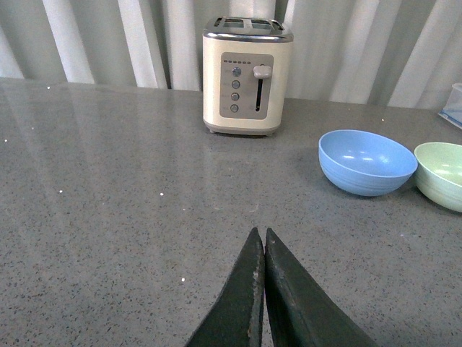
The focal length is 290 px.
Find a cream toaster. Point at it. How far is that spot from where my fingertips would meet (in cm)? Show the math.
Where the fingertips would meet: at (255, 238), depth ≈ 10.2 cm
Cream toaster: at (247, 50), depth ≈ 45.2 cm
Forward = object depth - fingertip depth = 45.2 - 10.2 = 35.0 cm
Right of the fingertips ≈ 1.8 cm
Down from the fingertips ≈ -22.1 cm
Total distance = sqrt(forward^2 + right^2 + down^2) = sqrt(35.0^2 + 1.8^2 + (-22.1)^2) = 41.4 cm
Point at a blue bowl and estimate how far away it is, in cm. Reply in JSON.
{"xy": [364, 163], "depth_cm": 46.5}
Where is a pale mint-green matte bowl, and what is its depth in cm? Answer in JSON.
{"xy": [442, 178], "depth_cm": 36.7}
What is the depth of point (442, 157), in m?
0.454
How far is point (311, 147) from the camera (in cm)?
52.7
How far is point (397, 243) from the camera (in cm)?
34.1
